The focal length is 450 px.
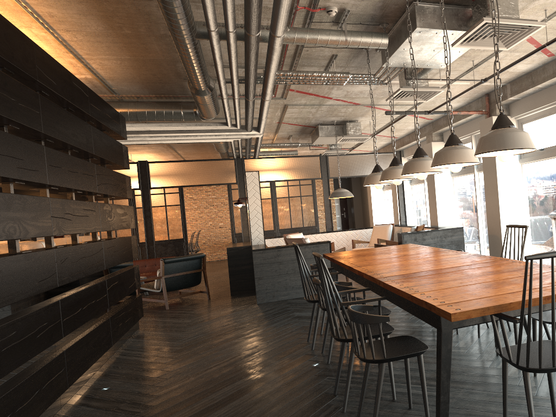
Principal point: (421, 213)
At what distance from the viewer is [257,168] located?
10.8m

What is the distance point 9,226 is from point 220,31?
2072 millimetres

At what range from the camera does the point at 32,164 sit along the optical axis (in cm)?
315

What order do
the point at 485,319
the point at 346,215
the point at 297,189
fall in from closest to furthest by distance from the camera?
the point at 485,319 → the point at 297,189 → the point at 346,215

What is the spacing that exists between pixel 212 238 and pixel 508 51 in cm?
1239

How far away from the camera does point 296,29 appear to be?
13.2 feet

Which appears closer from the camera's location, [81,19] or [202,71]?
[81,19]

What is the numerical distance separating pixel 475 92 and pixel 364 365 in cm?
527

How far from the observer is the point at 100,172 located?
4663 mm

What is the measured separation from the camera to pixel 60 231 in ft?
11.6

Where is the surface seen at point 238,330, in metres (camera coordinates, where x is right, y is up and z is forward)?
(-2.14, -1.38, 5.28)

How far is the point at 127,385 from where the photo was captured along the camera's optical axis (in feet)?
12.4

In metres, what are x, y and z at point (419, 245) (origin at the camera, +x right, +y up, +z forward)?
(-0.02, -0.40, 5.56)

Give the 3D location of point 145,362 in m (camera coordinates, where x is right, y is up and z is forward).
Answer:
(-2.65, -1.44, 4.36)

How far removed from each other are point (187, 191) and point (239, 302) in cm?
900

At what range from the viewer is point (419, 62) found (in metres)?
5.00

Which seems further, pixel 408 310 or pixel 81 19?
pixel 81 19

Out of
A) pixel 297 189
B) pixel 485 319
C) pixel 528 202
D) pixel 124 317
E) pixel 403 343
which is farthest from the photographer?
pixel 297 189

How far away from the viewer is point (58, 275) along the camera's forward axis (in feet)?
11.2

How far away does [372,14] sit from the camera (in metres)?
4.22

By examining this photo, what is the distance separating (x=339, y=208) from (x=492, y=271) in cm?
1611

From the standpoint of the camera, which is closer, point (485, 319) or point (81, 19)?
point (485, 319)

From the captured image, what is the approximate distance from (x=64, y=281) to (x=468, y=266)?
124 inches
